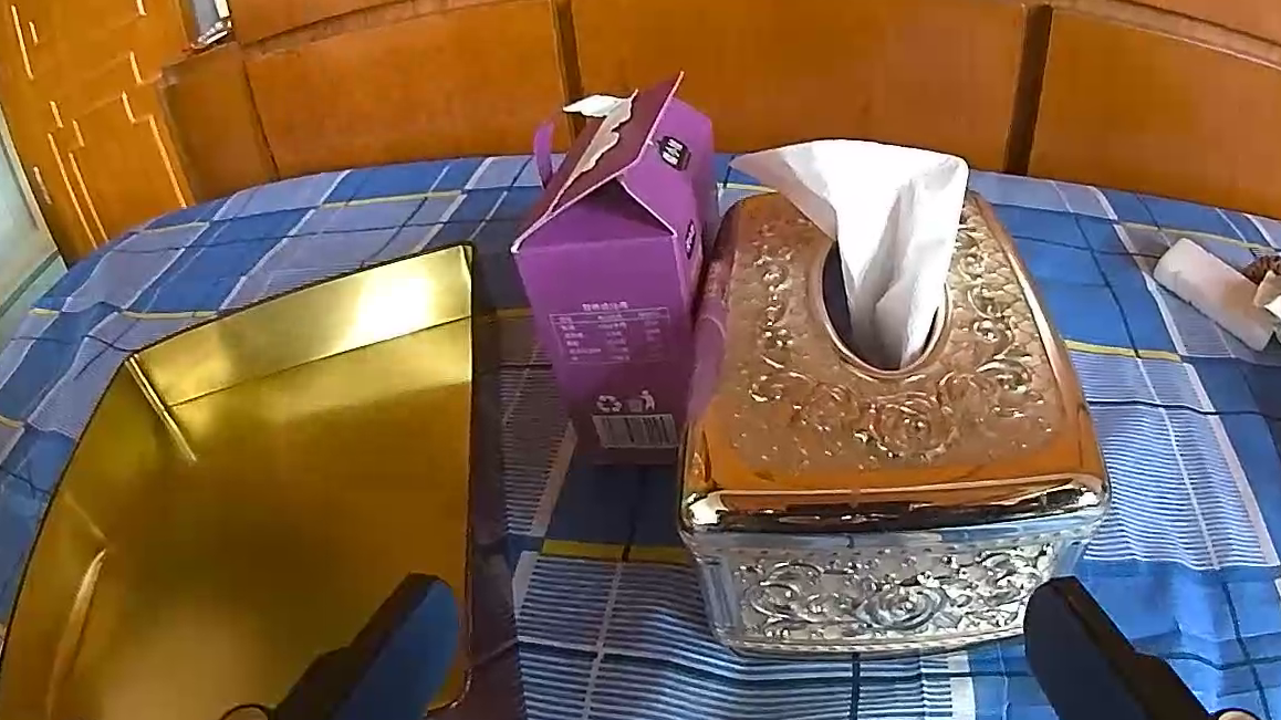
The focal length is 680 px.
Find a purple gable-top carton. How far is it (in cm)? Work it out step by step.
Pixel: (613, 242)
Edge pixels: (512, 248), (701, 277)
Span in pixels = √((701 - 512)² + (277 - 248)²) = 191 px
Real span ≈ 6.7 cm
Distance = focal length · real span / span in pixels = 680 · 6.7 / 191 = 23.9 cm
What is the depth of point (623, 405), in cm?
27.0
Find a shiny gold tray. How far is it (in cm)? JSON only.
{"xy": [262, 472], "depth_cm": 30.3}
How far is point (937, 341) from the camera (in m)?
0.192
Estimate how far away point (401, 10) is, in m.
0.487
